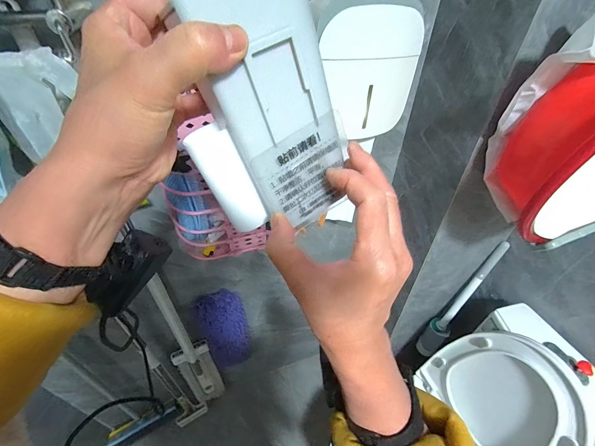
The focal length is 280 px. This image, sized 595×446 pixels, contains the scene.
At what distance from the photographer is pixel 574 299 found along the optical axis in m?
0.717

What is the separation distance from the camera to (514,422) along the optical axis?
0.708m

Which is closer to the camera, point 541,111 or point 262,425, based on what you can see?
point 541,111

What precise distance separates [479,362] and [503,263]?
315mm

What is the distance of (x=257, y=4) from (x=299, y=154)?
0.269 ft

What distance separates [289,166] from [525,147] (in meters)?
0.466

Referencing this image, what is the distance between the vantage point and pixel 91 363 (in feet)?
2.811

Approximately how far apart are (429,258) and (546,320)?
385 millimetres

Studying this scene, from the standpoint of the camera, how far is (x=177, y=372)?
101.0 cm

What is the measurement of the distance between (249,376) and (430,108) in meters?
1.320

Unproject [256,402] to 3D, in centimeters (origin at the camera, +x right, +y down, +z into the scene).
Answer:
(-18.9, 83.1, 129.9)

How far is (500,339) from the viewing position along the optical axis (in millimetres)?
731

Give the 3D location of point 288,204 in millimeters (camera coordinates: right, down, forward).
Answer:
(-6, -13, 203)

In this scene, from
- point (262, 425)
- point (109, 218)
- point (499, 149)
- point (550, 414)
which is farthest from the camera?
point (262, 425)

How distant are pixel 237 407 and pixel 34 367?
1.316 metres

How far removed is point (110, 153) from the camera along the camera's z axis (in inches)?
5.84

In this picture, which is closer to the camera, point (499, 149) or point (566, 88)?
point (566, 88)

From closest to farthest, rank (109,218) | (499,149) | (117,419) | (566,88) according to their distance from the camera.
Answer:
(109,218), (566,88), (499,149), (117,419)

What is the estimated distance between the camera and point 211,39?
0.129 m

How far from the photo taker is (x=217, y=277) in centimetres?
85.6

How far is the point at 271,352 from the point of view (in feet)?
4.505

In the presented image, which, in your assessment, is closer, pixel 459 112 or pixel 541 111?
pixel 541 111

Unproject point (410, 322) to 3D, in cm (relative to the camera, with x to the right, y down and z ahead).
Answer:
(40.7, 35.8, 100.5)
